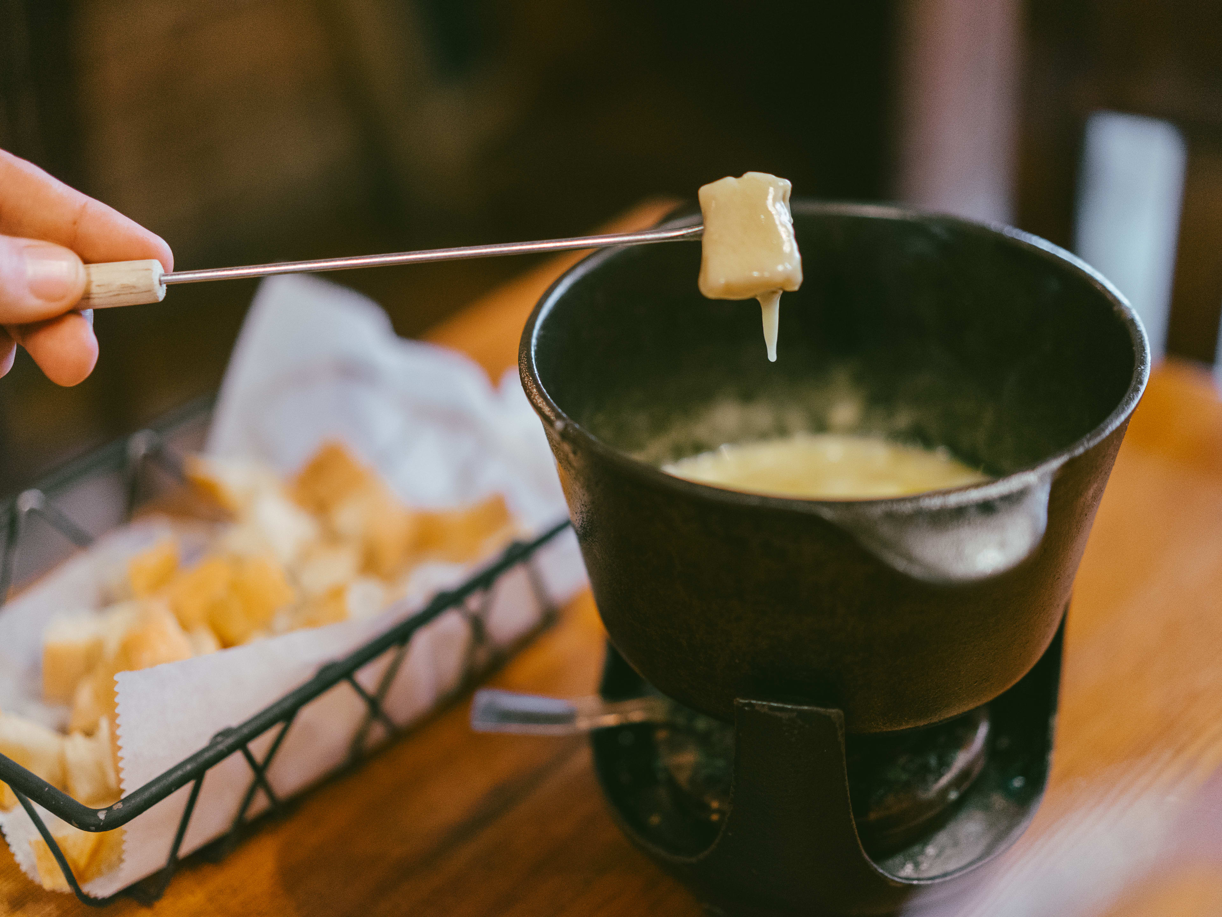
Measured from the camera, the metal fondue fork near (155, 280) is 44.1 cm away.
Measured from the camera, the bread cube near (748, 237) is 46.0 cm away.
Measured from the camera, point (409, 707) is 54.4 cm away.
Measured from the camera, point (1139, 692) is 54.7 cm away.
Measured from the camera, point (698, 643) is 41.7 cm away.
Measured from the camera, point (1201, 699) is 54.2 cm away.
